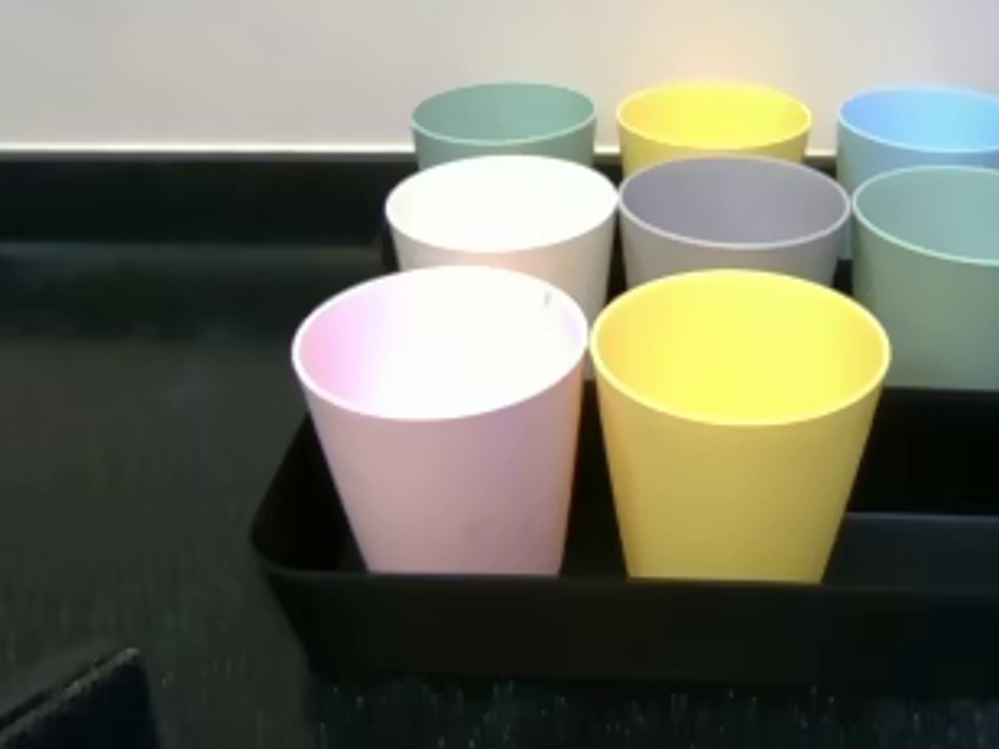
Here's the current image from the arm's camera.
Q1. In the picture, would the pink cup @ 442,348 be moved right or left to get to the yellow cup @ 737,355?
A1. right

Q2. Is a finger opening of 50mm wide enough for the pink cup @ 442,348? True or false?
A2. false

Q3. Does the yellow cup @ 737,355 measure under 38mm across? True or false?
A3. false

